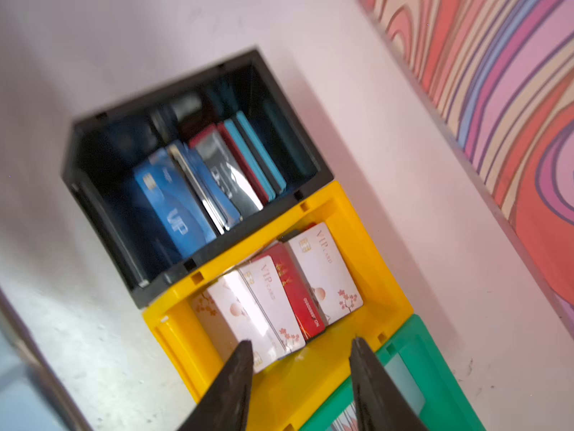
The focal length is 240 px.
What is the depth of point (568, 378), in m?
0.32
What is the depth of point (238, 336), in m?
0.22
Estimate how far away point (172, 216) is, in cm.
22.0
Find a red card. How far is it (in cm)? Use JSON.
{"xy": [300, 295], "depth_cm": 23.0}
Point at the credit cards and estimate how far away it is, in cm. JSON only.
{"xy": [323, 272], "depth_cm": 23.8}
